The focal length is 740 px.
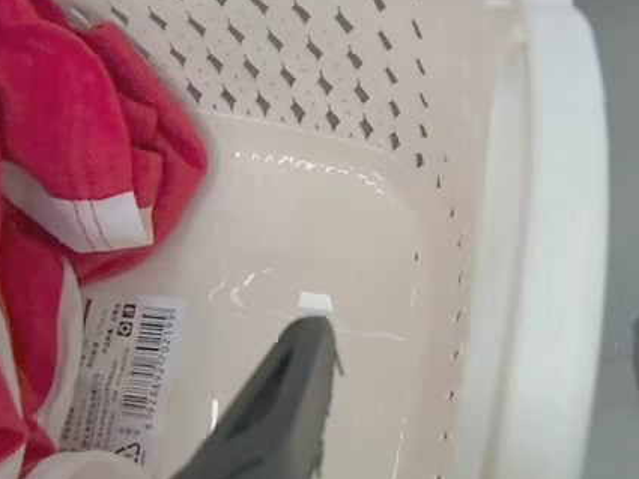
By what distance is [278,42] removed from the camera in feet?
0.678

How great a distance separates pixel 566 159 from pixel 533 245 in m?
0.013

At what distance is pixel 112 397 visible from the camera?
0.238 meters

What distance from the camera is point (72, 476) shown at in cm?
21.1

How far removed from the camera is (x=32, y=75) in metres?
0.212

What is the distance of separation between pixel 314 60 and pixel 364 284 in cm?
7.2

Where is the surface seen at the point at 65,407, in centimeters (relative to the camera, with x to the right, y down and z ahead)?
(-7.1, 4.8, 23.0)

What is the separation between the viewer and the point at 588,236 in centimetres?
9.3

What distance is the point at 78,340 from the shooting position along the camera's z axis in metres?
0.236

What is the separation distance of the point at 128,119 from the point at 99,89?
1.3 centimetres

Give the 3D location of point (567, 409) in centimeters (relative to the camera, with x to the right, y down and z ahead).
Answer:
(3.1, 2.2, 9.0)

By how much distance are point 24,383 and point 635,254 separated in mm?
181

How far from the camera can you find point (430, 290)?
0.227 meters

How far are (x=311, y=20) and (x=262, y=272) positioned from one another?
0.086 m

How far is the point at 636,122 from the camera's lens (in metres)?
0.229

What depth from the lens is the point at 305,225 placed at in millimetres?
243

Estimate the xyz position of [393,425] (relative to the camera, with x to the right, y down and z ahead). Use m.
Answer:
(0.023, 0.056, 0.224)

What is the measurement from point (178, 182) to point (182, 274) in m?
0.029
